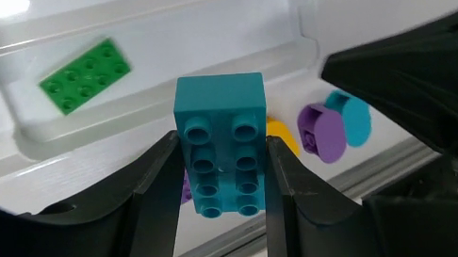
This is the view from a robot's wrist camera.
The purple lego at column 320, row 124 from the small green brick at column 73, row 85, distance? ~24.2 cm
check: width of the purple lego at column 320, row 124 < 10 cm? yes
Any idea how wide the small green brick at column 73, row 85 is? ~3.1 cm
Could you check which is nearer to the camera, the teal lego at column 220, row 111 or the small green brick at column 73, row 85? the teal lego
